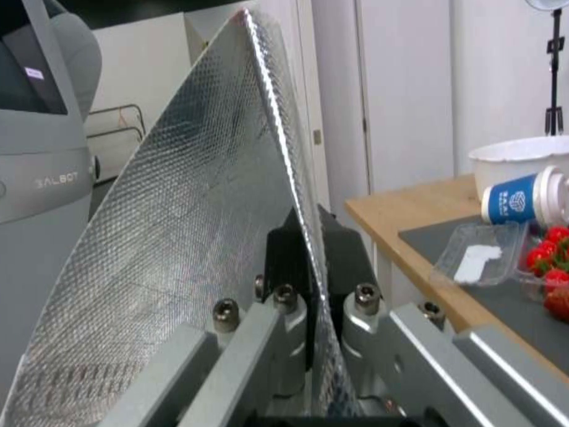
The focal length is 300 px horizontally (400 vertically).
The segment joining the surface at (390, 80) and the surface at (191, 364) has a length of 1313 millimeters.
The actual distance between the surface at (477, 44) and the surface at (340, 119) is close to 546 millimeters.
The distance between the lens and the surface at (477, 44) is 1129 millimeters.
The depth of the surface at (394, 172) is 1307 millimeters.
From the camera's viewpoint, the farther of the surface at (340, 119) and the surface at (191, 364) is the surface at (340, 119).
